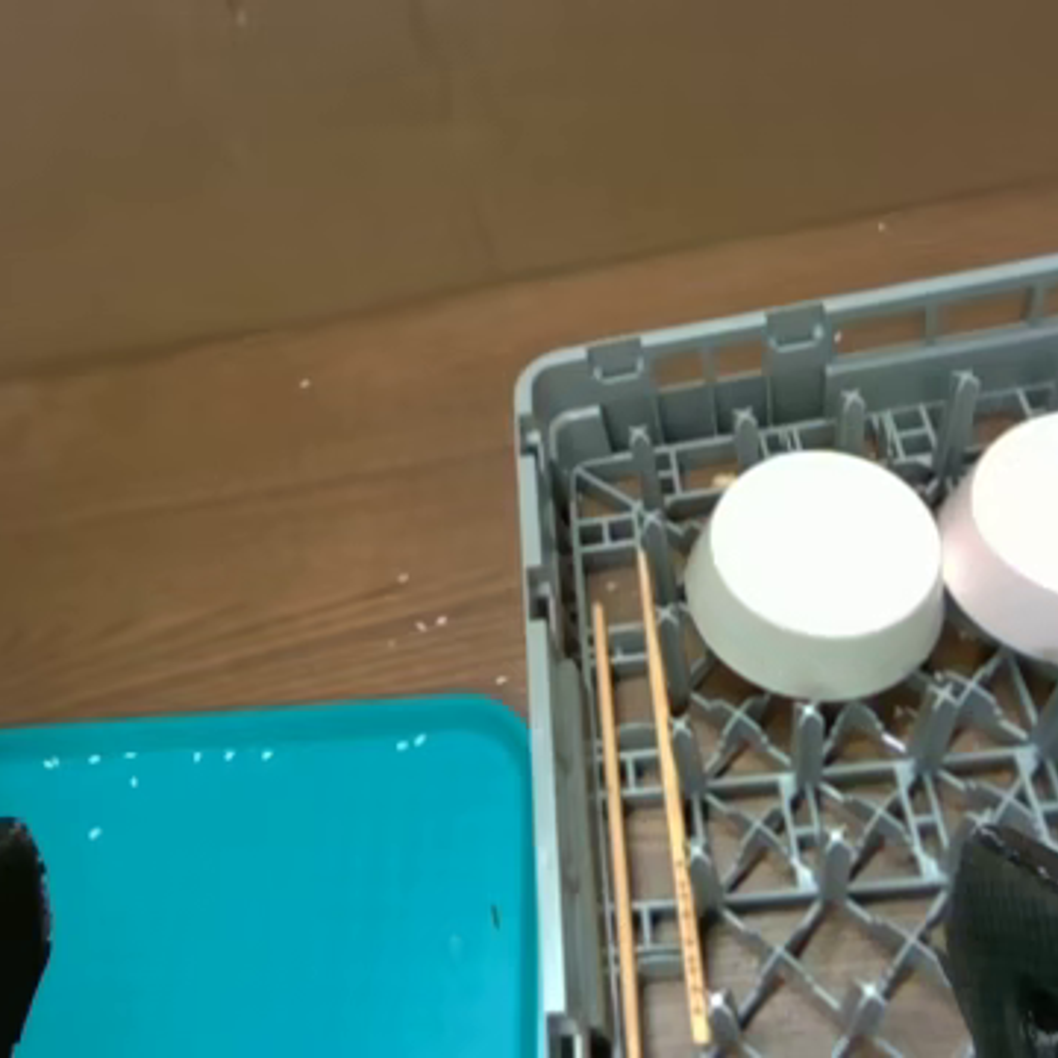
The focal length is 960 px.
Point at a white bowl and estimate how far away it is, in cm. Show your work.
Pixel: (812, 571)
Opposite edges: (686, 576), (938, 576)
Size in pixels = 938 - 686 = 252 px
Real size: about 10.8 cm
Depth = focal length * real size / size in pixels = 960 * 10.8 / 252 = 41.1 cm
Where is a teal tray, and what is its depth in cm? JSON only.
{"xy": [289, 847], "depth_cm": 50.4}
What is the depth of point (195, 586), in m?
0.627
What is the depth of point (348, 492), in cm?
64.0
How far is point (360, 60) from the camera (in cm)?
57.6
